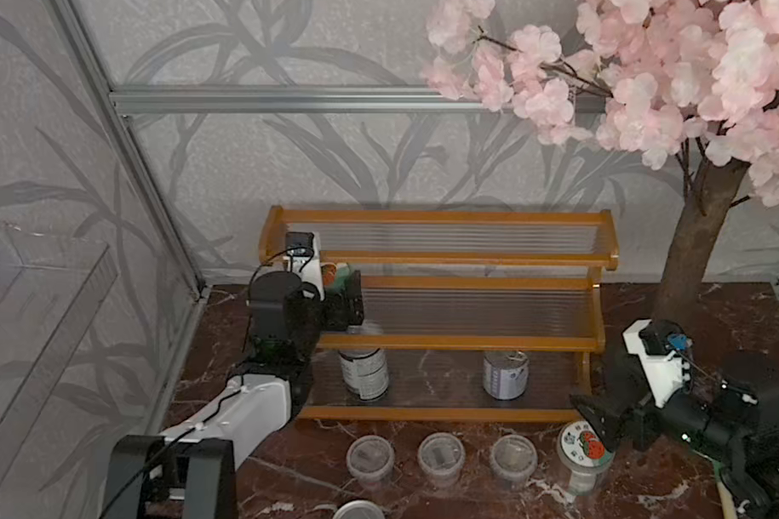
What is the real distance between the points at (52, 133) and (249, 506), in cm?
59.5
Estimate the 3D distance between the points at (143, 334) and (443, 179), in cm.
59.9
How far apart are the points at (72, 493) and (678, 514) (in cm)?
88.6
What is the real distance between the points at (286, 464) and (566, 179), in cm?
67.5
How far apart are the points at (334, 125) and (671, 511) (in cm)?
80.1
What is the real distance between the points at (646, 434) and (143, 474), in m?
0.498
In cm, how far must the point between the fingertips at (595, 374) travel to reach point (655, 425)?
10.6
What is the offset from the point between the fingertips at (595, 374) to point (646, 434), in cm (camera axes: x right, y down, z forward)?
4.0, 6.1, -8.0
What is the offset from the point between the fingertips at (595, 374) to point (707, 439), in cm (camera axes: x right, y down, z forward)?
9.2, 6.0, -12.0
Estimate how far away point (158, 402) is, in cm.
111.2
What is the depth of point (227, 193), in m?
1.112
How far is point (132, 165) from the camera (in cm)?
102.5
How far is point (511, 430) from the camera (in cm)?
102.5
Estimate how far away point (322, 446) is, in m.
0.996
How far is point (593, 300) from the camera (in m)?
0.966
